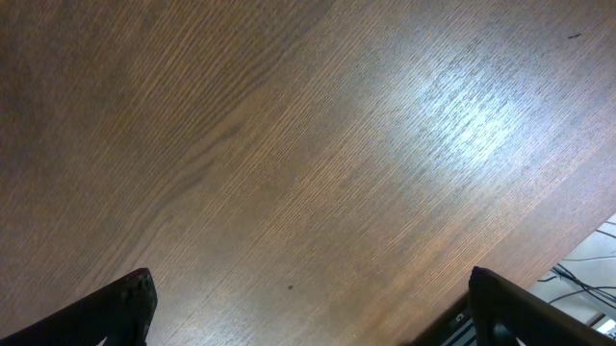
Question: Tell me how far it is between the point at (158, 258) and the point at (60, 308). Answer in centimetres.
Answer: ~10.0 cm

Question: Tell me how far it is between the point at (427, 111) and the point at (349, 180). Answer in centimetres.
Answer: ~8.8 cm

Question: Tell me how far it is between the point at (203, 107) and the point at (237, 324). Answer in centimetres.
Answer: ~22.0 cm

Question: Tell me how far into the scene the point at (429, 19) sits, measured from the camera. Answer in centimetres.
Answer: That's 23.4 cm.

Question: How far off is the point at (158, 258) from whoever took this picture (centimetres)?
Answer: Approximately 27.2 cm.

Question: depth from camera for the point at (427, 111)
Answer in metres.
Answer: Maybe 0.262 m.

